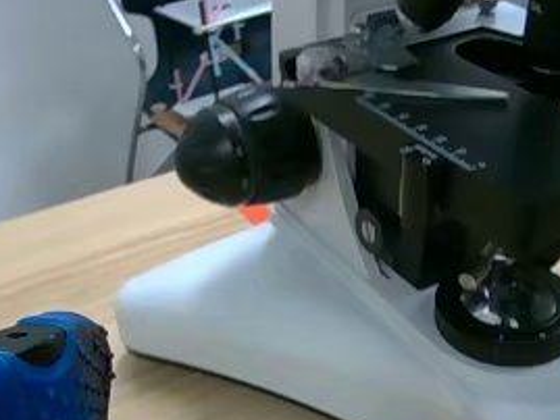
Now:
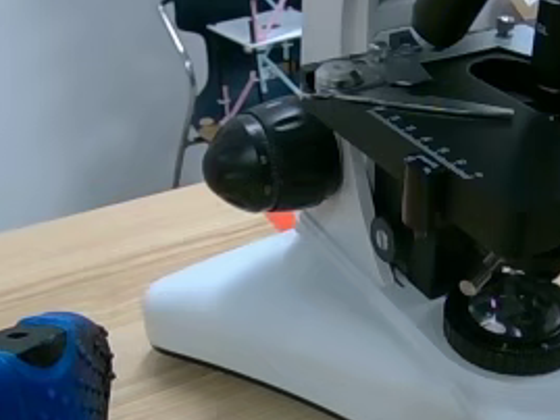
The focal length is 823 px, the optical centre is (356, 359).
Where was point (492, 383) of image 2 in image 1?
[489, 376]
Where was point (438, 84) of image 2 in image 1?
[424, 67]
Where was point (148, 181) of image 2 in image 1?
[100, 173]
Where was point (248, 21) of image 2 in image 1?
[198, 2]
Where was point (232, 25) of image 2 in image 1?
[181, 7]
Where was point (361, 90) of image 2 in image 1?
[346, 77]
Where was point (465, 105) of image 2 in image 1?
[456, 89]
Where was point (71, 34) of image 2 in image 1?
[13, 20]
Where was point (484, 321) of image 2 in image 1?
[477, 311]
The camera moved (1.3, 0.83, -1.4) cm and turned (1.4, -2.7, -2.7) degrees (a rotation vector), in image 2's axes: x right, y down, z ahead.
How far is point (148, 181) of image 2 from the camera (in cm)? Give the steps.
Match in image 1: (100, 173)
Lens distortion: small
Without the rotation = (100, 173) rotated by (-1.4, 2.7, 2.7) degrees = (152, 186)
Parallax in y = 186 - 181 = 5 px, too small to triangulate
Depth ≈ 168.3 cm
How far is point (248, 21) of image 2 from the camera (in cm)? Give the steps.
Match in image 1: (198, 2)
Lens distortion: small
Without the rotation = (198, 2) rotated by (-1.4, 2.7, 2.7) degrees = (255, 22)
Parallax in x = 255 - 248 = 7 px, too small to triangulate
Depth ≈ 133.6 cm
